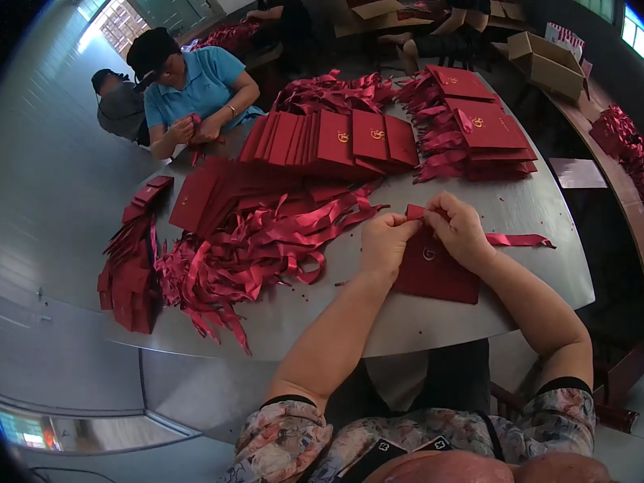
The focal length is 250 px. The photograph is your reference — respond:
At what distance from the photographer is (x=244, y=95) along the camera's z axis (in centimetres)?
77.0

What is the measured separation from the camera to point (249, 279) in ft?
1.476

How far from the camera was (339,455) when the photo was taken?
197mm

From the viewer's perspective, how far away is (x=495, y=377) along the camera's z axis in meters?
0.828

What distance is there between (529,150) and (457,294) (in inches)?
13.20

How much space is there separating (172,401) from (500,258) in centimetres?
208.3

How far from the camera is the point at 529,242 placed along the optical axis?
0.320 m

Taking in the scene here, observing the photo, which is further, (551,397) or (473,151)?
(473,151)

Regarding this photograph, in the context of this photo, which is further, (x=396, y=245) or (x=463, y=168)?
(x=463, y=168)

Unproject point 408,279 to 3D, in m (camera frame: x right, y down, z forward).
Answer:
(0.140, 0.060, 0.382)

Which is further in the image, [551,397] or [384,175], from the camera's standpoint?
[384,175]

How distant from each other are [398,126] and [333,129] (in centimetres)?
14.6

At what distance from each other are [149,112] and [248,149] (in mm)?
722

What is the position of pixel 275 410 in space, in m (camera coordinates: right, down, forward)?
(-0.061, 0.203, 0.246)

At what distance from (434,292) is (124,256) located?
873 mm

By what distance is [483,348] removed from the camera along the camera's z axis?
1.300 feet

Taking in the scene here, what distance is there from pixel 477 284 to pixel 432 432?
0.237 metres

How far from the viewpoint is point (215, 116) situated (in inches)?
29.05

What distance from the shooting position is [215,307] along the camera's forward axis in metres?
0.482

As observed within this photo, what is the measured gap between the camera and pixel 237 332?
1.452ft

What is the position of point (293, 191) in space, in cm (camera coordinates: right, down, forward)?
(-5.7, -10.0, 48.9)
